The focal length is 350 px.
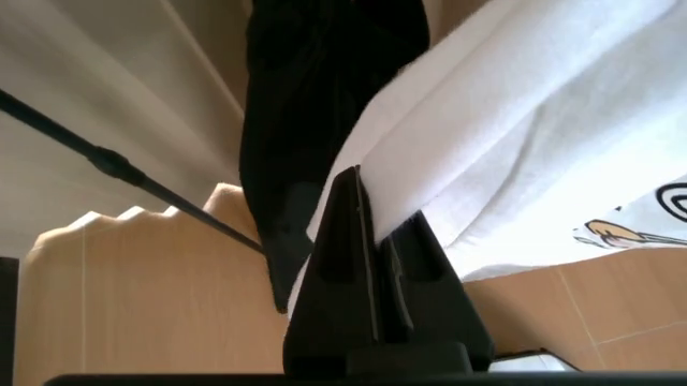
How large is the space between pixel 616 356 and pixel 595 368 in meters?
0.083

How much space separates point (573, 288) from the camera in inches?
44.10

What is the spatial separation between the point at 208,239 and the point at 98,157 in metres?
0.841

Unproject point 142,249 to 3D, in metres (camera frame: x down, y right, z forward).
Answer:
(0.205, -0.730, 1.259)

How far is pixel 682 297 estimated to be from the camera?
108.0 centimetres

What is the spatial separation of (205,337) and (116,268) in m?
0.426

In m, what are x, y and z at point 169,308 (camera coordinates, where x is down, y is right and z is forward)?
(0.396, -0.595, 1.185)

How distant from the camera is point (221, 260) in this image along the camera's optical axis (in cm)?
122.1

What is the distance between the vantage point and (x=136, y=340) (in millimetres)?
1165

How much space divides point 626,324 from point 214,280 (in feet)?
4.405

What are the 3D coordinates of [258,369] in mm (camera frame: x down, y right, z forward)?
(561, -266, 1096)

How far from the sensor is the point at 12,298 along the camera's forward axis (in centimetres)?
121.5

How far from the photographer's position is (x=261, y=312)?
115.8cm

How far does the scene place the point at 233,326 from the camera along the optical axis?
115.2cm

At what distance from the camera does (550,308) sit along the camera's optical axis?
3.634 feet

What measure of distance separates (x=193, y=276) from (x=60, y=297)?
19.41 inches

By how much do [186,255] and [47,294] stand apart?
0.519 metres

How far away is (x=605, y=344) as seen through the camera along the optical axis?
1060 millimetres
